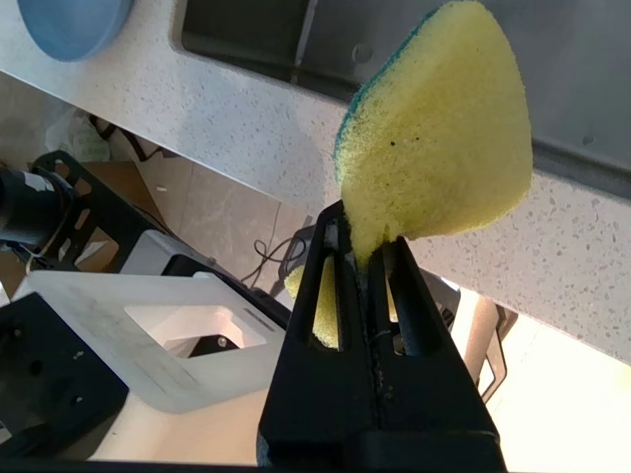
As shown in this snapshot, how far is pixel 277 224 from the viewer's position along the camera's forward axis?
147.4 centimetres

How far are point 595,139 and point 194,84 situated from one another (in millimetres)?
419

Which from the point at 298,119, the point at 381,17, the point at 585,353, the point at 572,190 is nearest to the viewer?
the point at 572,190

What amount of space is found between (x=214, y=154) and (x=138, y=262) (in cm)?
16.8

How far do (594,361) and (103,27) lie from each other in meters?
1.212

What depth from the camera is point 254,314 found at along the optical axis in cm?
46.6

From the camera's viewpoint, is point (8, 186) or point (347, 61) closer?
point (8, 186)

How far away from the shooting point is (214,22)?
19.56 inches

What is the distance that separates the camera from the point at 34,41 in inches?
20.47

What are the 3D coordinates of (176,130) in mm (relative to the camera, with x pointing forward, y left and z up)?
(468, 147, 112)

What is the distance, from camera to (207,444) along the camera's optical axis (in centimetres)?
27.3

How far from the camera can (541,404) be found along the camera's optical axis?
3.761 ft

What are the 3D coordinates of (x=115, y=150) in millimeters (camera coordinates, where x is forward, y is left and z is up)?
(1820, 820, 354)

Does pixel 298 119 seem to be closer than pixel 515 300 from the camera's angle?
No

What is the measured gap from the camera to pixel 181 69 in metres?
0.451

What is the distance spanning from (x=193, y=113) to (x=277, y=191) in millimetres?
126

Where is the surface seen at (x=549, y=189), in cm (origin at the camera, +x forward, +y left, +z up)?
(31.0, -16.2, 3.3)

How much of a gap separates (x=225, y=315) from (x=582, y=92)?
1.433 feet

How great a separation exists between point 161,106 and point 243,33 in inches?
5.82

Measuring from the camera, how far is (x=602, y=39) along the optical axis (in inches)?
17.88

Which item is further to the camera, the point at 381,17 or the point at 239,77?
the point at 381,17

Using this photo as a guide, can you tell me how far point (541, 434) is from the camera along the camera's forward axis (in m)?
1.147

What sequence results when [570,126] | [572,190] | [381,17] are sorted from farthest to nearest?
[381,17], [570,126], [572,190]
